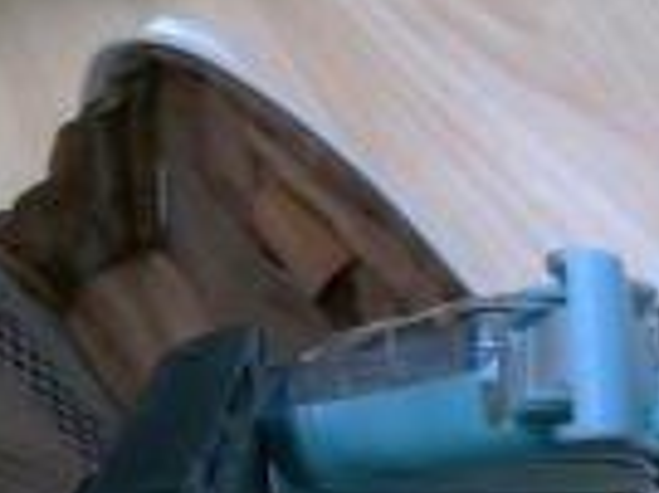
straight-line distance the surface at (148, 324) to the small light-blue stapler at (490, 397) (mm): 231
farther from lens, the surface at (148, 324) or the surface at (392, 290): surface at (148, 324)
d(the surface at (46, 305), the surface at (309, 61)) (mm): 129
depth reading for the small light-blue stapler at (490, 397) (mm): 83
